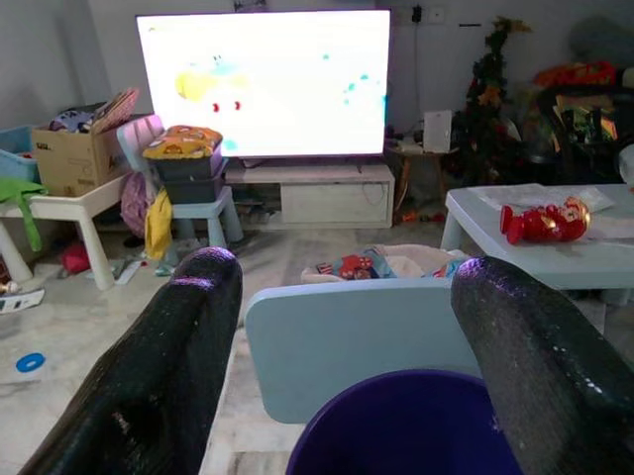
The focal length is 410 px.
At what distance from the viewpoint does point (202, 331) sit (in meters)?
0.071

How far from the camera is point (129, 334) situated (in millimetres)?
66

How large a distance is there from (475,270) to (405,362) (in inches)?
18.14

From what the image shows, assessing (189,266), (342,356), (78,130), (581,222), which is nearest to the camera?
(189,266)

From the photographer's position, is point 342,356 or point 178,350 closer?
point 178,350

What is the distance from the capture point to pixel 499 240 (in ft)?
3.171

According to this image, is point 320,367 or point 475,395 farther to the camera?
point 320,367

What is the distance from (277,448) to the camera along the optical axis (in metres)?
0.982

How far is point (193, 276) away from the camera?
0.081 meters

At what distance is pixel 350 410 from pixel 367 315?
123 millimetres

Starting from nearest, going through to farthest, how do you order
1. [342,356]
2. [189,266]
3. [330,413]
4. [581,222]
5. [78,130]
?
[189,266], [330,413], [342,356], [581,222], [78,130]

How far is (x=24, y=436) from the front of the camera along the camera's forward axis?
3.379 feet

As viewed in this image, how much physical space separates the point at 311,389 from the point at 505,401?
48.6 centimetres

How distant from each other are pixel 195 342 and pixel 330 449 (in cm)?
39.3

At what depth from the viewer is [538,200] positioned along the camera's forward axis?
1.161 metres

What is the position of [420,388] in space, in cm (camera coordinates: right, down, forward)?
(10.9, 16.6, 43.0)

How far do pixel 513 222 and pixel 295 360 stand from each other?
2.203ft

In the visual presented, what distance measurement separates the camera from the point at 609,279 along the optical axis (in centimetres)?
86.0

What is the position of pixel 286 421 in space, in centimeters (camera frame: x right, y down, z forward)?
(-4.3, 25.2, 53.8)

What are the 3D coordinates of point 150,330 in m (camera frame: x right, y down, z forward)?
(-0.027, 0.015, 0.065)

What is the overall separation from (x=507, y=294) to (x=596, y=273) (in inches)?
37.67

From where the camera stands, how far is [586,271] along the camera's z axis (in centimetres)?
85.2

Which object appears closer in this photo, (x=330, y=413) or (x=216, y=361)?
(x=216, y=361)
